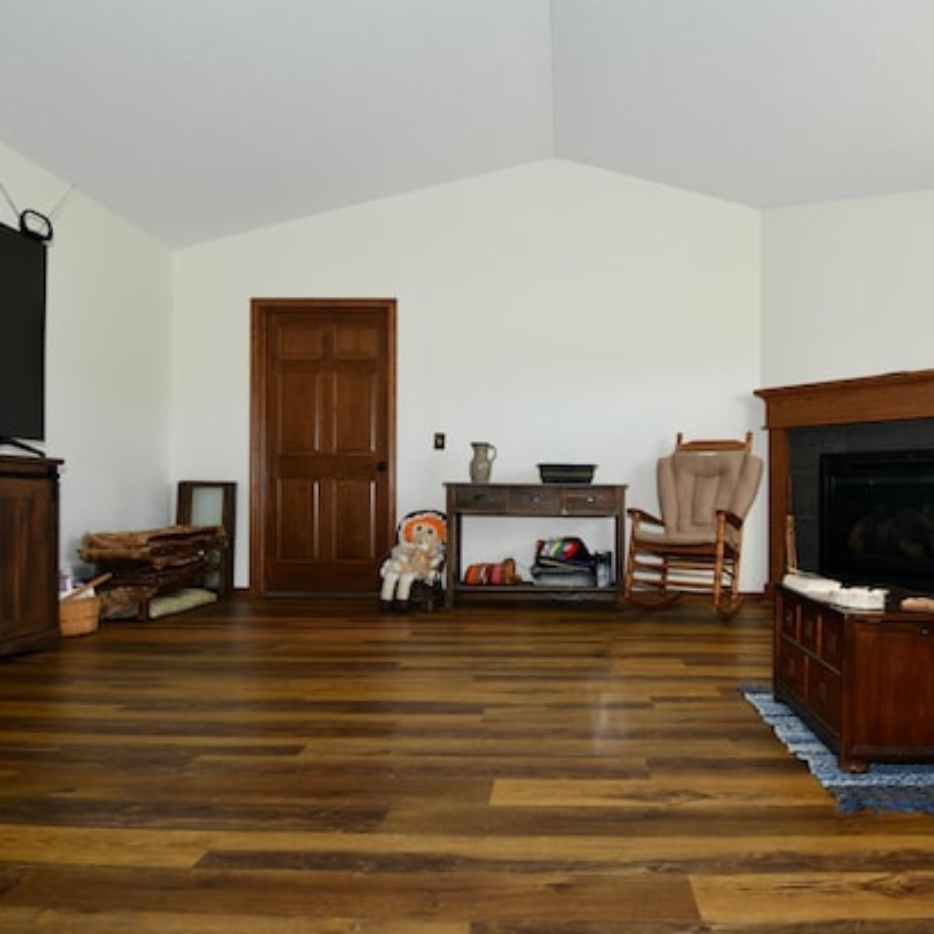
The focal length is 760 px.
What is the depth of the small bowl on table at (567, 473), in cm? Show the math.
Edge pixels: (538, 473), (596, 473)
True span ≈ 33.8 cm
Span in the image = 596 - 538 = 58 px
Distance = focal length × true span / span in the image = 760 × 33.8 / 58 = 442.9 cm
